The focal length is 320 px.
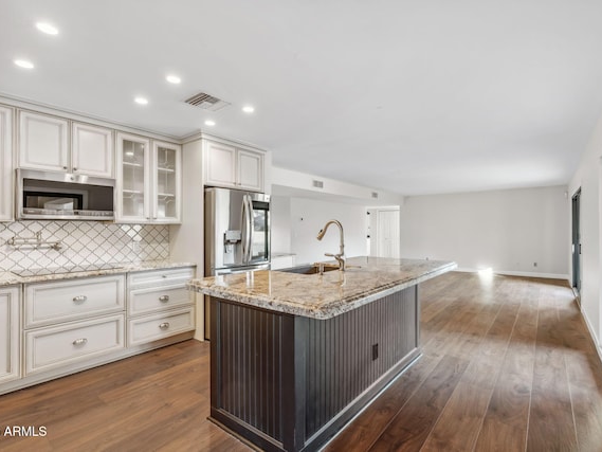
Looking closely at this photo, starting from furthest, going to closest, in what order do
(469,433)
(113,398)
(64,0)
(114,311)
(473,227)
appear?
(473,227) > (114,311) > (113,398) > (469,433) > (64,0)

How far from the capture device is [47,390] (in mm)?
2621

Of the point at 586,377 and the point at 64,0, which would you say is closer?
the point at 64,0

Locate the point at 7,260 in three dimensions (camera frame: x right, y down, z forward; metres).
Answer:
(-2.62, 0.31, 2.95)

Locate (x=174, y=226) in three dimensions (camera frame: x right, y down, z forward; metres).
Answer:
(-1.57, 0.00, 4.03)

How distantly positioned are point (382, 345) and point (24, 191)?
324cm

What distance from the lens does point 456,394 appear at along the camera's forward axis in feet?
7.98

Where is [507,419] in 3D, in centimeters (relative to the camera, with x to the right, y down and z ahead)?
(136, 127, 208)

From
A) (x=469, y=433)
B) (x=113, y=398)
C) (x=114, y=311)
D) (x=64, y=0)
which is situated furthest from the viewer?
(x=114, y=311)

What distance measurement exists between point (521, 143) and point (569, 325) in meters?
2.42

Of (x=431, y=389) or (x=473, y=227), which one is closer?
(x=431, y=389)

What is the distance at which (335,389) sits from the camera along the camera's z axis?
6.60ft

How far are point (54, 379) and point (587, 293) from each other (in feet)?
19.3

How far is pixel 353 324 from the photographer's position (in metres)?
2.19

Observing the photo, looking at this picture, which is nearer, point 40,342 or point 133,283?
point 40,342

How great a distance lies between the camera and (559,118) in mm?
3133

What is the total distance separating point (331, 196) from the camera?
296 inches

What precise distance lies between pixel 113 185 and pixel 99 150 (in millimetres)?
356

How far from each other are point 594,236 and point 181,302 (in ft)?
14.7

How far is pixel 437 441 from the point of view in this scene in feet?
6.18

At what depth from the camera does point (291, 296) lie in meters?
1.60

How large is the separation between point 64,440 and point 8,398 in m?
0.98

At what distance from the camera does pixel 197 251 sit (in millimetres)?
3675
